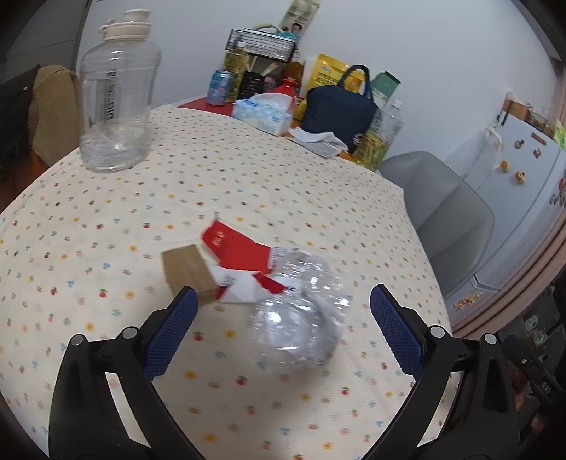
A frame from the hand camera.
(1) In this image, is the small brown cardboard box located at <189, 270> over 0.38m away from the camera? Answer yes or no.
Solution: no
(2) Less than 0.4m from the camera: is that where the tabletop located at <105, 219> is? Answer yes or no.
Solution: yes
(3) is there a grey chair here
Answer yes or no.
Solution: yes
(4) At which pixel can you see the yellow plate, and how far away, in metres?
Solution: not in this picture
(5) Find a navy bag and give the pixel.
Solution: <339, 109>
